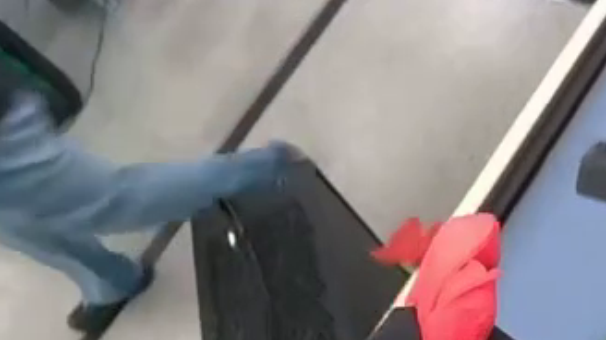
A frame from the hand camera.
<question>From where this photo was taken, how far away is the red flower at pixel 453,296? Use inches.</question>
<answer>approx. 3.4 inches</answer>
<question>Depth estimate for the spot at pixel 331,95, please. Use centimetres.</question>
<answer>approx. 196.2 centimetres</answer>
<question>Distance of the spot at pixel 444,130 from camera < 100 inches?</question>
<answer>yes</answer>
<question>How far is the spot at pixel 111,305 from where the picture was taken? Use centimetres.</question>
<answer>approx. 193.6 centimetres</answer>
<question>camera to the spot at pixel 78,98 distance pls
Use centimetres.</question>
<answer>approx. 266.3 centimetres</answer>
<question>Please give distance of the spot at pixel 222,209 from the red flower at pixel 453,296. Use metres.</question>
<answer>approx. 0.988 metres</answer>
